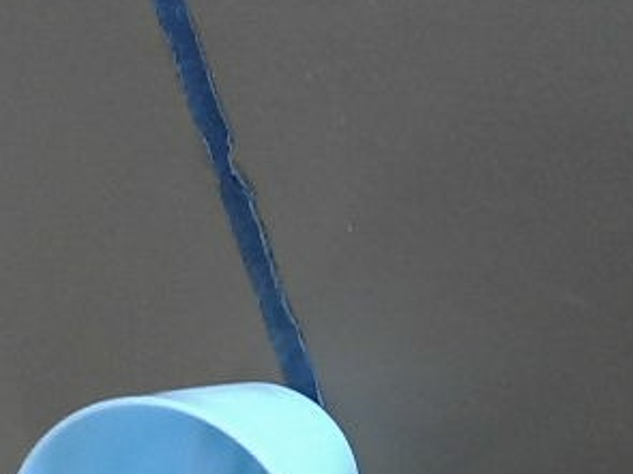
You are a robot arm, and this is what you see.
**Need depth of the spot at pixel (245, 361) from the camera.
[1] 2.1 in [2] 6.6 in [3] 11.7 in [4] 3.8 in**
3

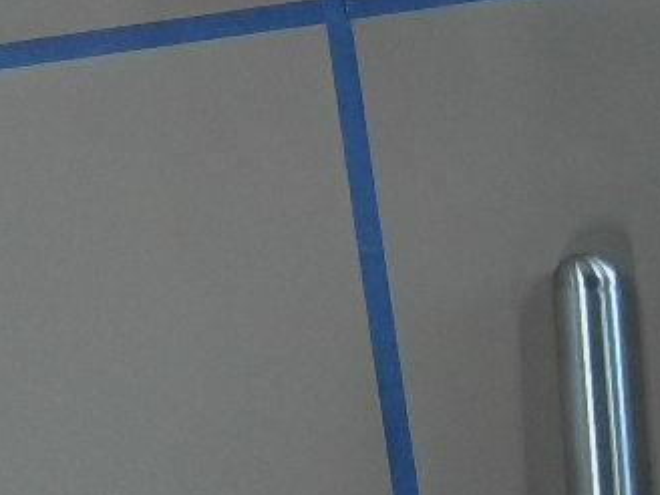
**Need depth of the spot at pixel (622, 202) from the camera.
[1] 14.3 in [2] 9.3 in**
1

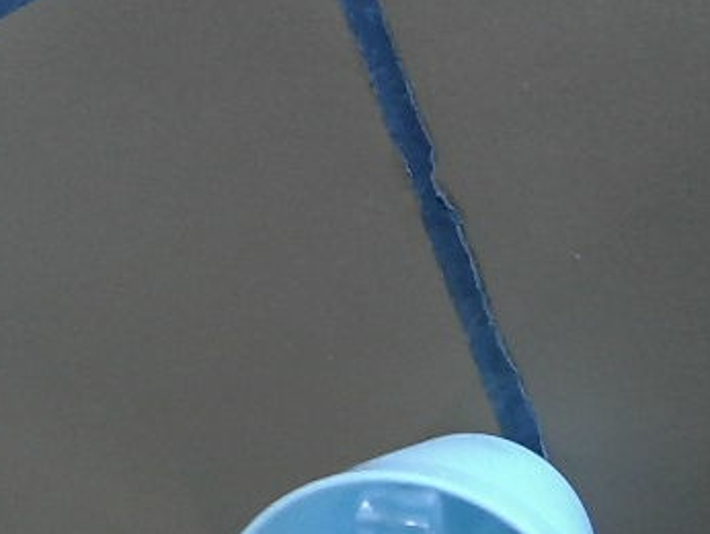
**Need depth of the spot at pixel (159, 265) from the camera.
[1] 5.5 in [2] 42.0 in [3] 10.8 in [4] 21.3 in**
3

